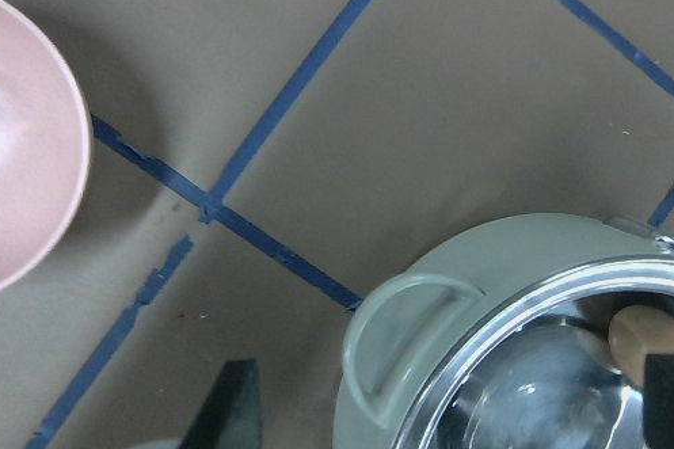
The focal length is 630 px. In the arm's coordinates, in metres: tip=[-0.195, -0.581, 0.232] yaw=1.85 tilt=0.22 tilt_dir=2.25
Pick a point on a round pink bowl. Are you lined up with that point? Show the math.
Round pink bowl: at (25, 118)
Where the gripper would land: (342, 232)
Offset right in the picture ≈ -0.177 m
Offset up in the picture ≈ 0.073 m
Picture right, in the arm's axes = (cos(yaw), sin(yaw)) = (cos(1.85), sin(1.85)) = (-0.276, 0.961)
Picture up, in the arm's axes = (-sin(yaw), cos(yaw)) = (-0.961, -0.276)
Move = offset right × picture right + offset up × picture up = -0.177 × (-0.276, 0.961) + 0.073 × (-0.961, -0.276) = (-0.021, -0.190) m
Target = tip + move = (-0.195, -0.581) + (-0.021, -0.190) = (-0.216, -0.771) m
Distance to move = √((-0.021)² + (-0.190)²) = 0.191 m
Lined up (within 0.02 m)? 0.191 ≥ 0.02, so no
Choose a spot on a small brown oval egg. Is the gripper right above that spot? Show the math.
Small brown oval egg: at (640, 328)
Where the gripper would land: (342, 232)
Offset right in the picture ≈ 0.168 m
Offset up in the picture ≈ -0.056 m
Picture right, in the arm's axes = (cos(yaw), sin(yaw)) = (cos(1.85), sin(1.85)) = (-0.276, 0.961)
Picture up, in the arm's axes = (-sin(yaw), cos(yaw)) = (-0.961, -0.276)
Move = offset right × picture right + offset up × picture up = 0.168 × (-0.276, 0.961) + (-0.056) × (-0.961, -0.276) = (0.007, 0.177) m
Target = tip + move = (-0.195, -0.581) + (0.007, 0.177) = (-0.188, -0.404) m
Distance to move = √(0.007² + 0.177²) = 0.177 m
Lined up (within 0.02 m)? 0.177 ≥ 0.02, so no
